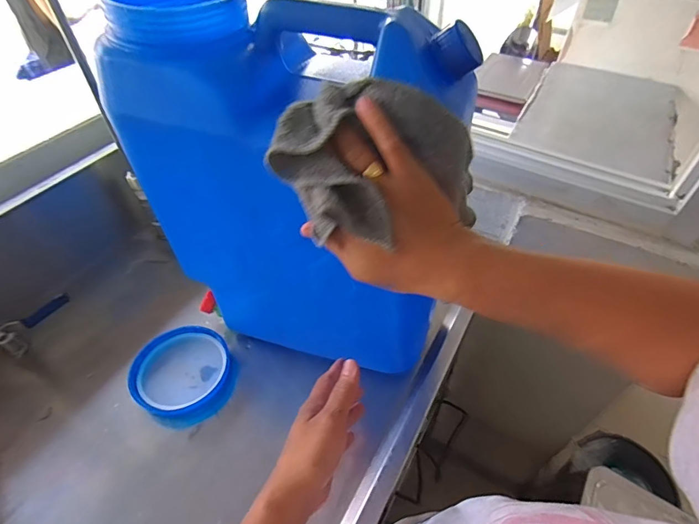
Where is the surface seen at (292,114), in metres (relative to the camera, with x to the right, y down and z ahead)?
(-0.041, -0.109, 0.307)

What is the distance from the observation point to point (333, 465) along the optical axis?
35.1 centimetres

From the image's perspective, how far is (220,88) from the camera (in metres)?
0.327

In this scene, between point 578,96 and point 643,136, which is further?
point 578,96

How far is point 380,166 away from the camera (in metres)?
0.295

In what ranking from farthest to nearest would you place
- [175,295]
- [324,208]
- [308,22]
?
[175,295], [308,22], [324,208]

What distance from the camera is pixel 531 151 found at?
625 millimetres

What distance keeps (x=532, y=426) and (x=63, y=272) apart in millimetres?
996

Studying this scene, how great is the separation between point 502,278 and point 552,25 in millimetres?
2051

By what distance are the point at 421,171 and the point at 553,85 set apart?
101.5 centimetres

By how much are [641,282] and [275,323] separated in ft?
1.369

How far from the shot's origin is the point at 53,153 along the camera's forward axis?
64.1cm

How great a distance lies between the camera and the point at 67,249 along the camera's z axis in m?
0.648

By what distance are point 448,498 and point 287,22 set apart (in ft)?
4.273

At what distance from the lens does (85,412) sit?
0.564m

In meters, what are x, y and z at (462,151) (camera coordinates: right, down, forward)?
(0.088, -0.086, 0.314)

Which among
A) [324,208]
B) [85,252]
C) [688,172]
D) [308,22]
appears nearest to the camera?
[324,208]

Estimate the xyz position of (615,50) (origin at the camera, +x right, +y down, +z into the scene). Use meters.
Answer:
(0.758, -0.604, 1.119)

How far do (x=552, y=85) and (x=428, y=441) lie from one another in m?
1.089

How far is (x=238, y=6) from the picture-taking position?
0.351m

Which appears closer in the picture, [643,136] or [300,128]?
[300,128]

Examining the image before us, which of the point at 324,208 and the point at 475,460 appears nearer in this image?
the point at 324,208

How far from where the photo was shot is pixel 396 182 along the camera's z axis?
0.290m
